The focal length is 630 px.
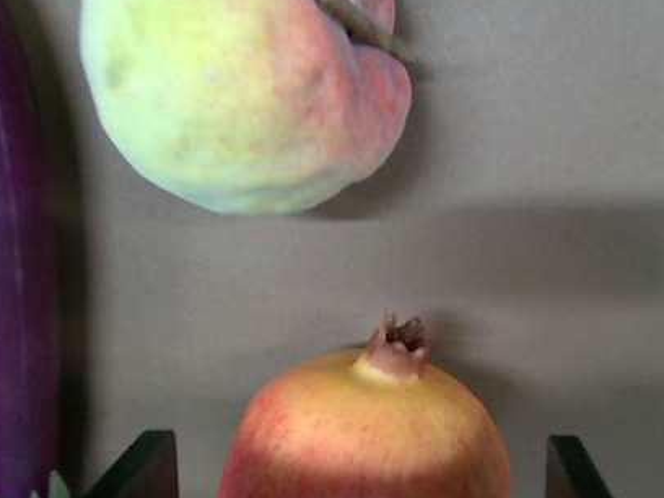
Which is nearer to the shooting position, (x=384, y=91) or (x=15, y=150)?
(x=384, y=91)

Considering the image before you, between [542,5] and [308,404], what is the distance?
0.417ft

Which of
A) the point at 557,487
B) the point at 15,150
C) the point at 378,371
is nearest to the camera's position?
the point at 557,487

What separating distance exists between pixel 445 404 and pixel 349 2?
97mm

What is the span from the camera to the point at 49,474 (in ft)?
0.705

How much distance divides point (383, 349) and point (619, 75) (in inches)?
4.06

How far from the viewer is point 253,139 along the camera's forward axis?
0.130 metres

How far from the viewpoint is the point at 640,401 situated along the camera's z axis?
7.39 inches

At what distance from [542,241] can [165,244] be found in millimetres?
121

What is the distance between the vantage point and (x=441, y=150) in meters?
0.187

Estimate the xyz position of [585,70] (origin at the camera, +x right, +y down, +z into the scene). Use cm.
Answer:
(7.3, -5.2, 17.3)

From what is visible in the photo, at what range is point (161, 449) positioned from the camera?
149mm

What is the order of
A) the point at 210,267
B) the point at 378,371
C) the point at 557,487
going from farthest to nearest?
the point at 210,267, the point at 378,371, the point at 557,487

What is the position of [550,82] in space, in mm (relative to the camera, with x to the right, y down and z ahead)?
(64, -49, 176)

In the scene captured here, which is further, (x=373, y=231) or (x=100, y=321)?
(x=100, y=321)

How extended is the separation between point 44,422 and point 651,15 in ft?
0.722

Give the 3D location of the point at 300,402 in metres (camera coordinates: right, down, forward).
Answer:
(-0.007, 0.037, 0.155)

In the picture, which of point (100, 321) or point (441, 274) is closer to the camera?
point (441, 274)

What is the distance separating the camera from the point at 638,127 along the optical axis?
0.567 ft

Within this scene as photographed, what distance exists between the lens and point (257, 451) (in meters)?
0.152

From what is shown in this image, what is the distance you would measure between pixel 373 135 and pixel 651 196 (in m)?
0.091

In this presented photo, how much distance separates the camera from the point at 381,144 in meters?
0.149

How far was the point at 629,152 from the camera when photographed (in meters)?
0.175
